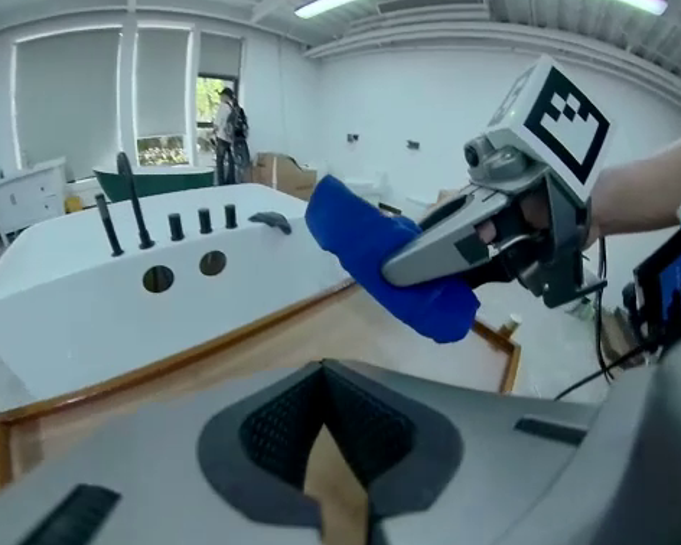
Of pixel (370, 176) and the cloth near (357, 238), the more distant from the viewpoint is pixel (370, 176).
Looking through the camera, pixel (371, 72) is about 2.68 meters away.
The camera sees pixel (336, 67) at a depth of 2.96 meters.
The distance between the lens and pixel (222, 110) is 2.40 meters.
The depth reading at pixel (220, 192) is 1.12 meters.
